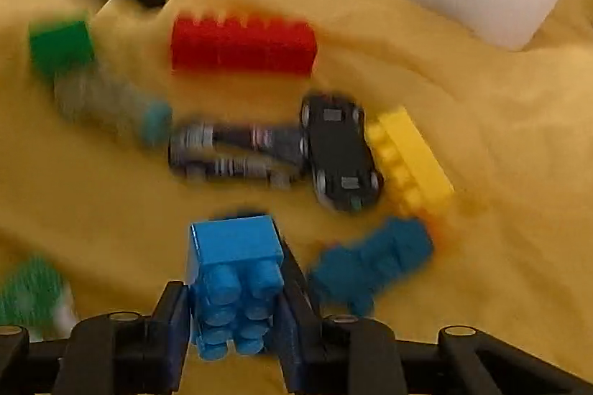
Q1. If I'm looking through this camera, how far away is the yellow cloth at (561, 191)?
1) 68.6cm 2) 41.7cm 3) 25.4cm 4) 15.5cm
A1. 3) 25.4cm

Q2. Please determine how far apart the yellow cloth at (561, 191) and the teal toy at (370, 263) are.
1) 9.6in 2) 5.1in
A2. 2) 5.1in

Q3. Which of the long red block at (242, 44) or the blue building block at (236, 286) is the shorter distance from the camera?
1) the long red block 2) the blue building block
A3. 2) the blue building block

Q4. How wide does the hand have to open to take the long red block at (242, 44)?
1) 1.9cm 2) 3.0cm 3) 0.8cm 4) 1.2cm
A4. 2) 3.0cm

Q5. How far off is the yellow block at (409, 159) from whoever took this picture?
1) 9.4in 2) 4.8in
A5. 1) 9.4in

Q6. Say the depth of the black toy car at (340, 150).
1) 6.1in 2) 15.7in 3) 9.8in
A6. 3) 9.8in

